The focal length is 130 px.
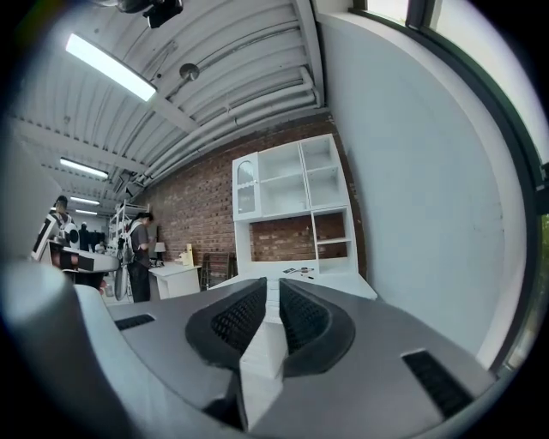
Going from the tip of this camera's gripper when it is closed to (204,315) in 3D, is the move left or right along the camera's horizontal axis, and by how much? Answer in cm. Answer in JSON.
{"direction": "left", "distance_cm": 2.9}

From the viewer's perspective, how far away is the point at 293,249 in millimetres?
1283

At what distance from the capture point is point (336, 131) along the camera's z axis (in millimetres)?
1282

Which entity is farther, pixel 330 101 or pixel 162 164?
pixel 162 164

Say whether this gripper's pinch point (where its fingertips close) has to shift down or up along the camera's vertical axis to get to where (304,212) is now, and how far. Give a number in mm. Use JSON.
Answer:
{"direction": "up", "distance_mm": 82}

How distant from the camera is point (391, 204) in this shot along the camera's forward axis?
59.3cm

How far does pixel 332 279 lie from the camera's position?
78.3 centimetres

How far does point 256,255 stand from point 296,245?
18.04 inches

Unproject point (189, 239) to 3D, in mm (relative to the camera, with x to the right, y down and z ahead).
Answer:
(-1330, 374, 1798)

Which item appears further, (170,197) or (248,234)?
(170,197)

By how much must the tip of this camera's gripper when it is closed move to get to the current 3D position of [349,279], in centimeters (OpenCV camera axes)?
(49.9, 36.1, 61.8)

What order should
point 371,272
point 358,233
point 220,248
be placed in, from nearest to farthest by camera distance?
point 371,272, point 358,233, point 220,248

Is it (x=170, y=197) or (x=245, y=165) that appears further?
(x=170, y=197)

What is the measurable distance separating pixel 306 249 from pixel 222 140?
6.069 feet

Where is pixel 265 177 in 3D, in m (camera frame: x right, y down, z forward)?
(-0.086, -0.382, 1.267)

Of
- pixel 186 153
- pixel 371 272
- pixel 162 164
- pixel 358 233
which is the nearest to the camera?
pixel 371 272

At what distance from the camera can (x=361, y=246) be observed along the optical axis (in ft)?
3.52

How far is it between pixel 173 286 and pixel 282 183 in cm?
169.7

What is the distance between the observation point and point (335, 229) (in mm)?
1166

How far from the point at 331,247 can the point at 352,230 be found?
382mm

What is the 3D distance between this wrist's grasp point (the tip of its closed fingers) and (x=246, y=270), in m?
1.25

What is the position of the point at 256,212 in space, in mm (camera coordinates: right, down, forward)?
(-148, -31, 1104)

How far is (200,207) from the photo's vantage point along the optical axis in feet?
5.86

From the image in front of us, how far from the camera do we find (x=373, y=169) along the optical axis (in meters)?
0.73

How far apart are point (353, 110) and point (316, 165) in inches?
23.69

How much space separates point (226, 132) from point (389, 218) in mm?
2046

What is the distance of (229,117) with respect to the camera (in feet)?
4.21
